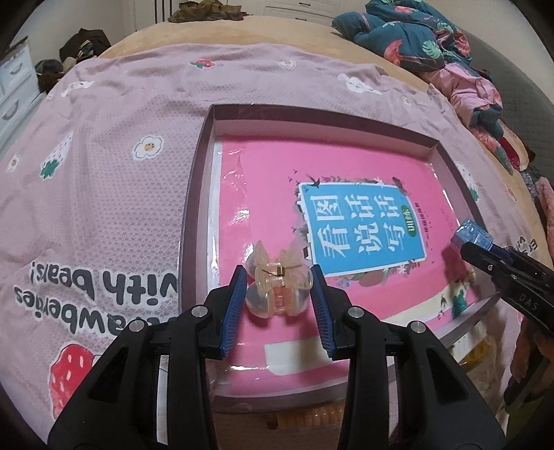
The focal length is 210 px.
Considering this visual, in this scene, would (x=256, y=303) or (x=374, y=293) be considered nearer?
(x=256, y=303)

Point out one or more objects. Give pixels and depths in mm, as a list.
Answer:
- shallow tray [197,194]: 138 mm
- pink strawberry blanket [104,166]: 153 mm
- pink book [263,180]: 182 mm

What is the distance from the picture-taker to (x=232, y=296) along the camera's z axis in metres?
0.087

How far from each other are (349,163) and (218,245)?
15.6 centimetres

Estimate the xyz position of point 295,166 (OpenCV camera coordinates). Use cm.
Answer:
(1.7, -5.1, 19.5)

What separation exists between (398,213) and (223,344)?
19.2 cm

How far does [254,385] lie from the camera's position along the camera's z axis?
10.4 cm

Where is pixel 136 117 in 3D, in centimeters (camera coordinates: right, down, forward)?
(-16.3, -12.0, 18.8)

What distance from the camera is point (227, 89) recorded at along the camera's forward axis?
0.766 feet

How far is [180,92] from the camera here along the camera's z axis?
0.702ft

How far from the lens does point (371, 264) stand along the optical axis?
159 millimetres

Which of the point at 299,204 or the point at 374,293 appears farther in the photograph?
the point at 299,204

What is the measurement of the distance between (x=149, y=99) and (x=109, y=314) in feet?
0.818

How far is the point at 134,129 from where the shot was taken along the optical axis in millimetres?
181

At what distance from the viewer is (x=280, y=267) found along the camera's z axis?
0.117 meters

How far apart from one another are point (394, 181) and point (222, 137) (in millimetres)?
192

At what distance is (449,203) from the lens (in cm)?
21.9

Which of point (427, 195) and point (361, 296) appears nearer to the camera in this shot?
point (361, 296)
